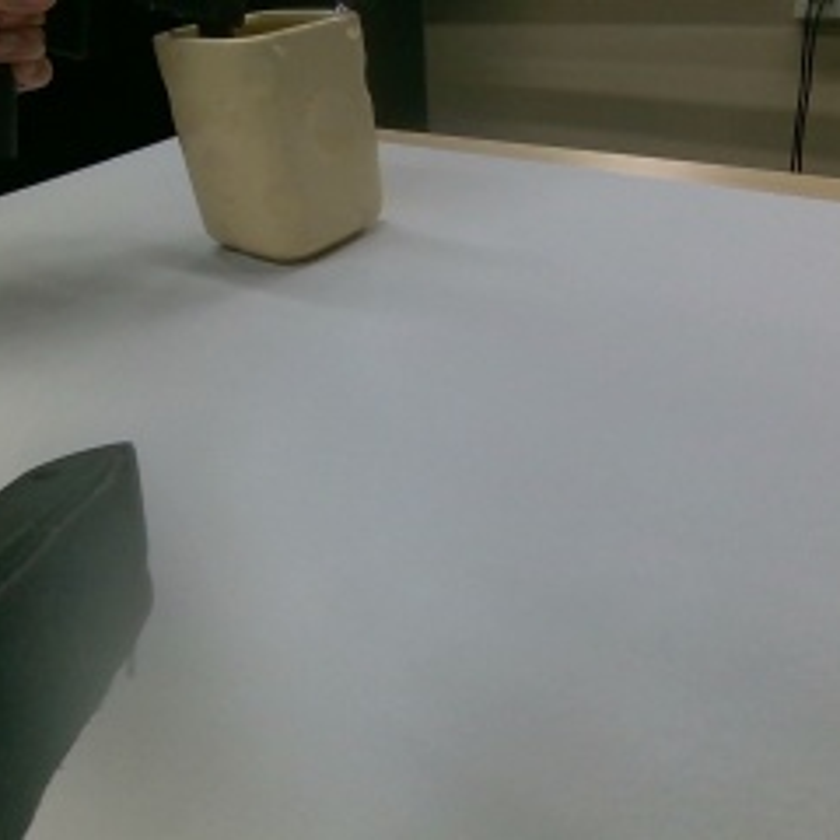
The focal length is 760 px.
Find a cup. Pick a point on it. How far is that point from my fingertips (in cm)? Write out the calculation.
Where the fingertips would meet: pixel (503, 463), depth ≈ 11.2 cm
Cup: pixel (274, 134), depth ≈ 35.4 cm
Ahead = object depth - fingertip depth = 35.4 - 11.2 = 24.2 cm
Right of the fingertips ≈ -8.7 cm
Down from the fingertips ≈ -13.9 cm
Distance = sqrt(ahead^2 + right^2 + down^2) = sqrt(24.2^2 + (-8.7)^2 + (-13.9)^2) = 29.2 cm
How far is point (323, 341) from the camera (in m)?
0.322
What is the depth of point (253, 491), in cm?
24.4
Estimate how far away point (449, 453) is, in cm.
25.1
